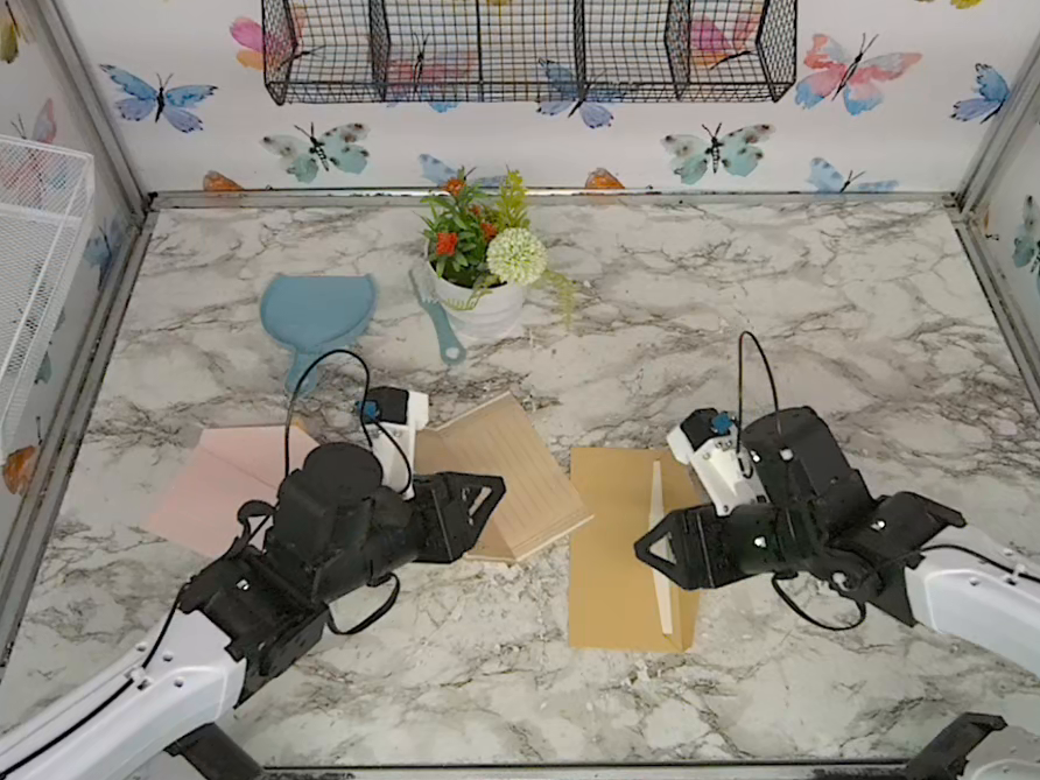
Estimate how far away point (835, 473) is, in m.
0.662
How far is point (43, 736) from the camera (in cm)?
47.9
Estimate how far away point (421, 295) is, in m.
1.119
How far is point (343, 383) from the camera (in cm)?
105.1
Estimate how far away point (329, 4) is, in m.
0.993
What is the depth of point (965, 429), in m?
1.010
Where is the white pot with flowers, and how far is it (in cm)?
(482, 252), 97.3 cm
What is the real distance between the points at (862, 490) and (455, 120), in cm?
72.1
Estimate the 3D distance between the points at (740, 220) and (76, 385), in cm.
89.9
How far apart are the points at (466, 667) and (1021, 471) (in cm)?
64.4
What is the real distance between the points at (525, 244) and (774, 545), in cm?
40.1
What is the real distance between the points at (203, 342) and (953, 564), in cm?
84.9
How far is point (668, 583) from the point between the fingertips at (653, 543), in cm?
8.6
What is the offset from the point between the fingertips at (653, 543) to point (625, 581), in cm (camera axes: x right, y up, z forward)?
-1.8, -5.7, 6.3
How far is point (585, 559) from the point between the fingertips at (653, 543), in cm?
10.6
